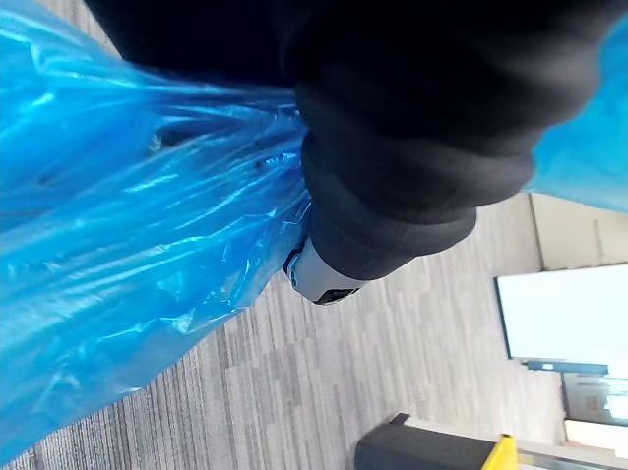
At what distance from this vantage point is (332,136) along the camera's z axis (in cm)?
7.7

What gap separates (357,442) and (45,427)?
3.626ft

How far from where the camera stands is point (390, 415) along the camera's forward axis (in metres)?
1.155

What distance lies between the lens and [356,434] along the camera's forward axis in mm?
1000

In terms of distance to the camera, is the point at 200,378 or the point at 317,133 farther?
the point at 200,378

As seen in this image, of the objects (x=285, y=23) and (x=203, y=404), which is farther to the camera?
(x=203, y=404)

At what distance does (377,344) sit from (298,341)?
42.9 cm

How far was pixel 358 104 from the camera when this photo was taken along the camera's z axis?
0.068 m

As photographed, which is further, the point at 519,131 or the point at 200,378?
the point at 200,378

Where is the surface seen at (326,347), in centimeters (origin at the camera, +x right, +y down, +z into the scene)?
(4.0, 37.1, 96.9)

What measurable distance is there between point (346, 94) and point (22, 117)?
0.104 meters

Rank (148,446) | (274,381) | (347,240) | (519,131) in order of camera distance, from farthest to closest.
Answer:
(274,381)
(148,446)
(347,240)
(519,131)

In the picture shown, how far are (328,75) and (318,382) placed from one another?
98.6 cm

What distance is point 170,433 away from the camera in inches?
24.06

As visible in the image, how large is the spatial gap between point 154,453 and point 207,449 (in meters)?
0.116

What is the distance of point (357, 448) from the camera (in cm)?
99.3

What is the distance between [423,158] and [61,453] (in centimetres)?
72.8

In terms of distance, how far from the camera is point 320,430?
89.3 cm

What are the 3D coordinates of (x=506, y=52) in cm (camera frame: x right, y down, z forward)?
(3.3, -3.1, 5.1)

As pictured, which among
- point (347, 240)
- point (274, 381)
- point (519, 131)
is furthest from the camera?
point (274, 381)

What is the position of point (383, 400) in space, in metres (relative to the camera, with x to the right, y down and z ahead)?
(0.270, 0.647, 1.138)

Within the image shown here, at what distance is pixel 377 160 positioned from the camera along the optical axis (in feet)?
0.241

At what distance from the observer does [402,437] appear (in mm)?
1079
